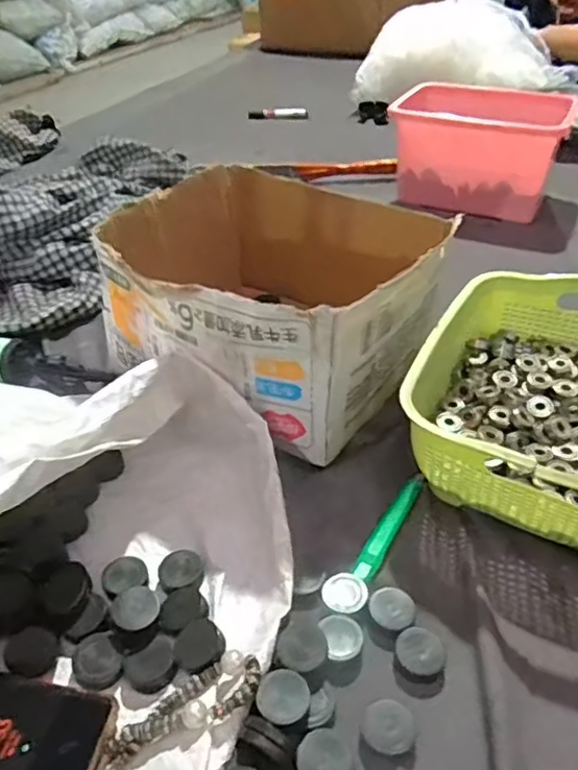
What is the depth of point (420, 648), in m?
0.414
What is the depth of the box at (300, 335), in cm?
61.4
